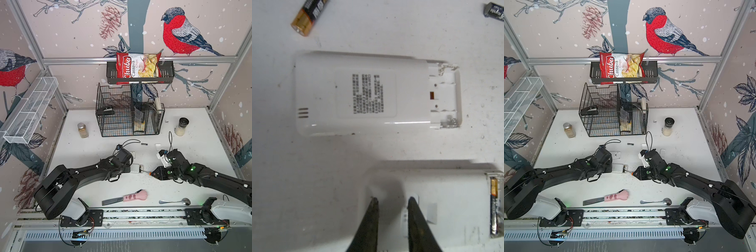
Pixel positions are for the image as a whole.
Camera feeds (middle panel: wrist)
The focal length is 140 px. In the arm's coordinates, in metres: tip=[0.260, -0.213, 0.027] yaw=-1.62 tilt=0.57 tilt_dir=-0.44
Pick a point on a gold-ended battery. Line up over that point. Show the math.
Gold-ended battery: at (307, 17)
Going straight down, the gripper lands at: (389, 201)
Gap right in the image ≈ -0.056 m
Gap up in the image ≈ 0.120 m
Image right, in the arm's axes = (cos(yaw), sin(yaw)) = (cos(-1.62), sin(-1.62)) = (-0.049, -0.999)
Image up, in the arm's axes = (-sin(yaw), cos(yaw)) = (0.999, -0.049)
Move = gap right * image right + gap up * image up = -0.056 * (-0.049, -0.999) + 0.120 * (0.999, -0.049) = (0.123, 0.050) m
Target = tip + move = (0.260, -0.213) + (0.123, 0.050) = (0.383, -0.163) m
Length of the move = sqrt(0.123^2 + 0.050^2) = 0.133 m
Lined up to begin with (within 0.02 m)? 0.133 >= 0.02, so no
